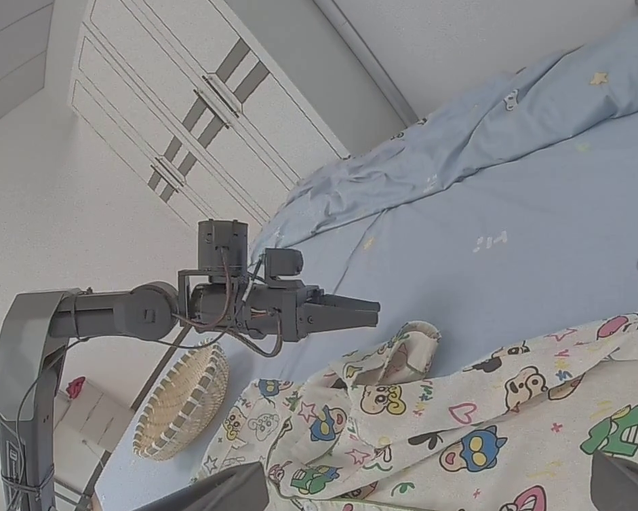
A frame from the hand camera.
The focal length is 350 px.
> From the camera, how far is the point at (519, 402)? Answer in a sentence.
From the viewpoint of this photo, the point at (519, 402) is 0.227 metres away.
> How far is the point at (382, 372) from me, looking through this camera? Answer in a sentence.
The camera sees the point at (382, 372) at a depth of 0.353 metres.
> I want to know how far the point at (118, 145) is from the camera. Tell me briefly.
The depth at the point at (118, 145) is 2.274 metres.
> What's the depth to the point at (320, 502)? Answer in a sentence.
The range from the camera to the point at (320, 502) is 0.302 metres.
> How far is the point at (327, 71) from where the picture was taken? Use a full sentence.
The distance between the camera and the point at (327, 71) comes out to 1.501 metres.
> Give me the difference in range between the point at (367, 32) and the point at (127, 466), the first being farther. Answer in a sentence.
The distance from the camera to the point at (367, 32) exceeds that to the point at (127, 466) by 0.688 metres.
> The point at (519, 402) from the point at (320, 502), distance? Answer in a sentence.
Taking depth into account, the point at (519, 402) and the point at (320, 502) are 0.217 metres apart.
